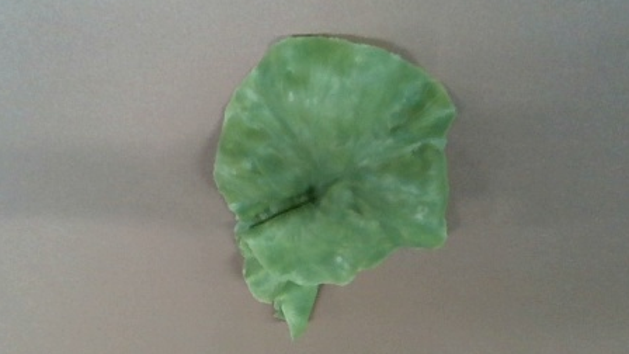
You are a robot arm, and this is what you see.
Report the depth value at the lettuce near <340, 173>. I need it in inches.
9.3 in
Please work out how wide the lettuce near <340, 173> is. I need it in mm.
108 mm
